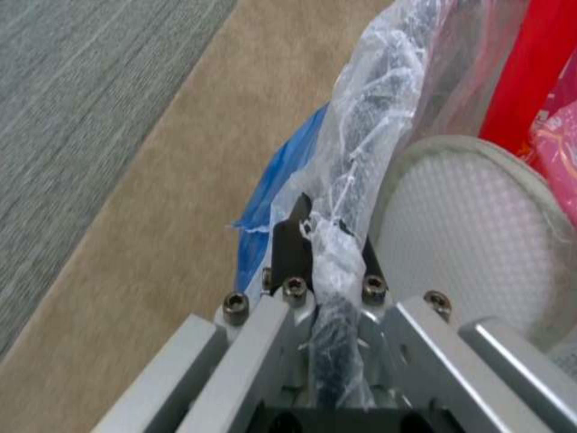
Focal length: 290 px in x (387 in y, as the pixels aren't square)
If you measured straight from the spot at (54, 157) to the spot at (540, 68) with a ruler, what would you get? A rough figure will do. About 541 millimetres.
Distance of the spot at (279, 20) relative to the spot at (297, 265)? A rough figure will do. About 650 millimetres.
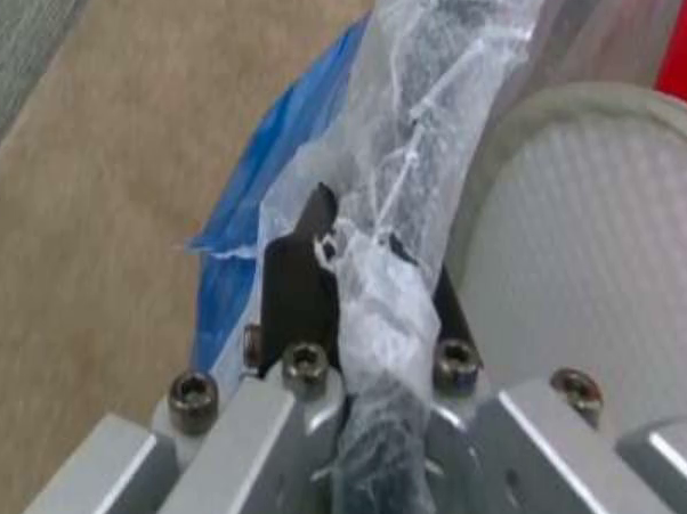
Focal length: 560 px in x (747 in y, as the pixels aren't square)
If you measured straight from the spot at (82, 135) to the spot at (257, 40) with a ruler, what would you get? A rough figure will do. About 193 millimetres.
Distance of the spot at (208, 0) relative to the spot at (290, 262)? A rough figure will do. About 509 millimetres.
